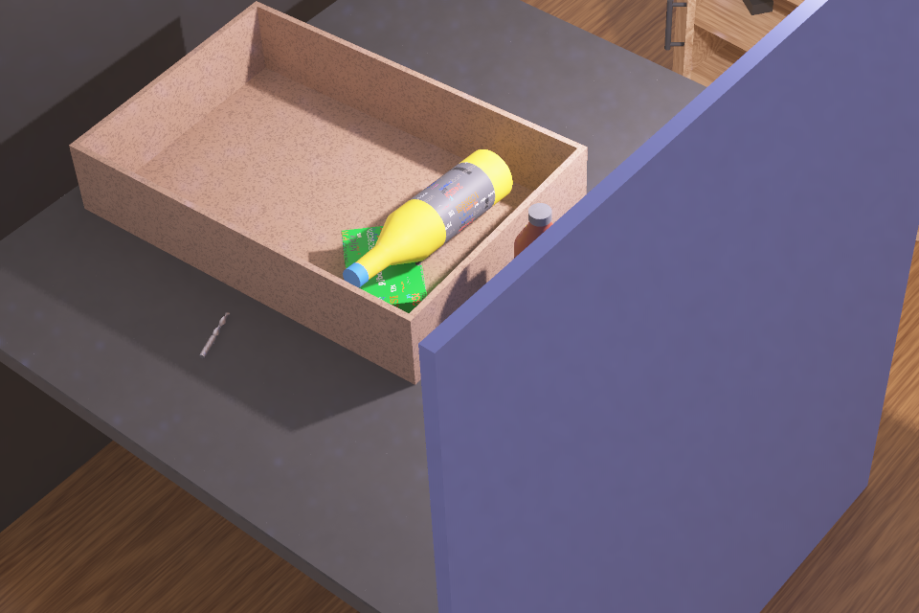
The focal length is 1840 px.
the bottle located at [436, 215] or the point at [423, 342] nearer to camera the point at [423, 342]
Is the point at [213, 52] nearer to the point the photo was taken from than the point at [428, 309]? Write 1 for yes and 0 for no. 0
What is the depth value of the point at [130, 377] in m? 2.42 m
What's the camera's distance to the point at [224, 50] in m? 2.76 m
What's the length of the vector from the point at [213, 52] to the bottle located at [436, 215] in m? 0.50 m
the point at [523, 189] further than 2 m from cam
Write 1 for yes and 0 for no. 1
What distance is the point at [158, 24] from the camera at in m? 2.86 m
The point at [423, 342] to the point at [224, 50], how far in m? 1.17 m
